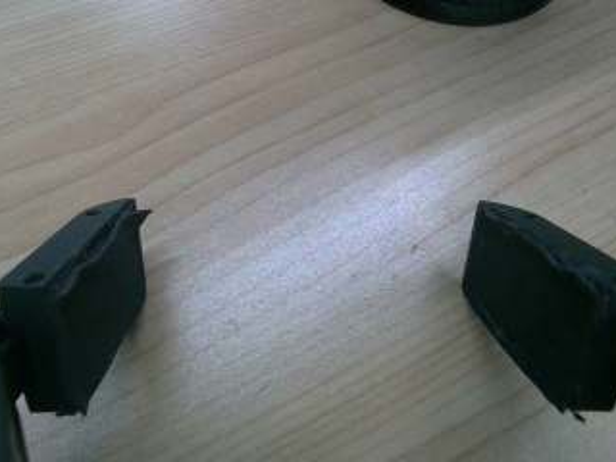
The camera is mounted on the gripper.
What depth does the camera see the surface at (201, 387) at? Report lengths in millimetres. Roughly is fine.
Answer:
About 93 millimeters
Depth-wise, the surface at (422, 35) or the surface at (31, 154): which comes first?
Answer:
The surface at (31, 154)
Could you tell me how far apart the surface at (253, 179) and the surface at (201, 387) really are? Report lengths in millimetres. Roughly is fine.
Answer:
About 56 millimeters
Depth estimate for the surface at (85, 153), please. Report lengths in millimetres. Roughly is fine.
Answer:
About 116 millimeters
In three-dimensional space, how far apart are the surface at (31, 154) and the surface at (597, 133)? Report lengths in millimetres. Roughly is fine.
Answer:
About 167 millimeters
